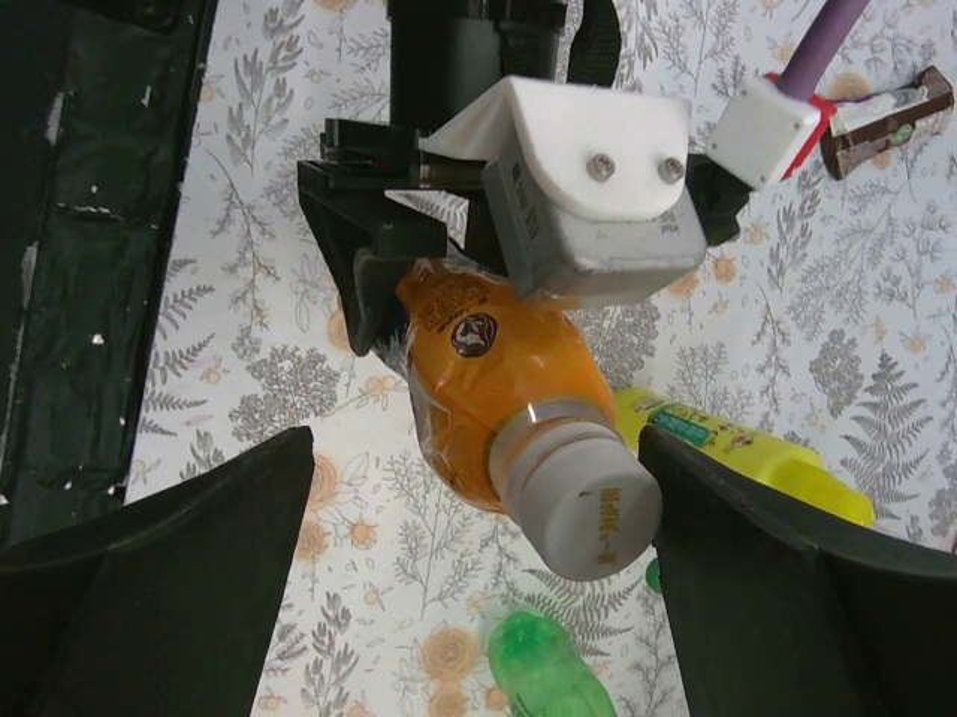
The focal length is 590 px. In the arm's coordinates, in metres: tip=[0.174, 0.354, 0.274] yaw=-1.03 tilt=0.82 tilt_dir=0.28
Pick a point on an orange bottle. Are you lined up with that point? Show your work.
Orange bottle: pixel (513, 402)
Spot straight below the gripper: (473, 440)
Offset right in the image ≈ 0.006 m
Offset up in the image ≈ 0.012 m
Image right, in the arm's axes = (cos(yaw), sin(yaw)) = (cos(-1.03), sin(-1.03)) = (0.515, -0.857)
Image up, in the arm's axes = (-sin(yaw), cos(yaw)) = (0.857, 0.515)
Move = offset right * image right + offset up * image up = 0.006 * (0.515, -0.857) + 0.012 * (0.857, 0.515) = (0.013, 0.001) m
Goal = tip + move = (0.174, 0.354) + (0.013, 0.001) = (0.187, 0.355) m
Length of the move = sqrt(0.013^2 + 0.001^2) = 0.013 m
Lined up (within 0.02 m)? 0.013 < 0.02, so yes
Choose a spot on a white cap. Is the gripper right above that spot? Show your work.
White cap: pixel (583, 501)
Spot straight below the gripper: (473, 440)
Offset right in the image ≈ 0.010 m
Offset up in the image ≈ -0.003 m
Image right, in the arm's axes = (cos(yaw), sin(yaw)) = (cos(-1.03), sin(-1.03)) = (0.515, -0.857)
Image up, in the arm's axes = (-sin(yaw), cos(yaw)) = (0.857, 0.515)
Move = offset right * image right + offset up * image up = 0.010 * (0.515, -0.857) + (-0.003) * (0.857, 0.515) = (0.003, -0.010) m
Goal = tip + move = (0.174, 0.354) + (0.003, -0.010) = (0.177, 0.344) m
Length of the move = sqrt(0.003^2 + (-0.010)^2) = 0.010 m
Lined up (within 0.02 m)? 0.010 < 0.02, so yes
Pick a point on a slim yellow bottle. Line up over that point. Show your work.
Slim yellow bottle: pixel (772, 462)
Spot straight below the gripper: (473, 440)
Offset right in the image ≈ 0.175 m
Offset up in the image ≈ -0.039 m
Image right, in the arm's axes = (cos(yaw), sin(yaw)) = (cos(-1.03), sin(-1.03)) = (0.515, -0.857)
Image up, in the arm's axes = (-sin(yaw), cos(yaw)) = (0.857, 0.515)
Move = offset right * image right + offset up * image up = 0.175 * (0.515, -0.857) + (-0.039) * (0.857, 0.515) = (0.057, -0.170) m
Goal = tip + move = (0.174, 0.354) + (0.057, -0.170) = (0.231, 0.184) m
Length of the move = sqrt(0.057^2 + (-0.170)^2) = 0.179 m
Lined up already (within 0.02 m)? 0.179 >= 0.02, so no
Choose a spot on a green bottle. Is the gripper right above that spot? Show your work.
Green bottle: pixel (546, 680)
Spot straight below the gripper: (473, 440)
Offset right in the image ≈ 0.096 m
Offset up in the image ≈ -0.196 m
Image right, in the arm's axes = (cos(yaw), sin(yaw)) = (cos(-1.03), sin(-1.03)) = (0.515, -0.857)
Image up, in the arm's axes = (-sin(yaw), cos(yaw)) = (0.857, 0.515)
Move = offset right * image right + offset up * image up = 0.096 * (0.515, -0.857) + (-0.196) * (0.857, 0.515) = (-0.119, -0.183) m
Goal = tip + move = (0.174, 0.354) + (-0.119, -0.183) = (0.055, 0.171) m
Length of the move = sqrt((-0.119)^2 + (-0.183)^2) = 0.218 m
Lined up (within 0.02 m)? 0.218 >= 0.02, so no
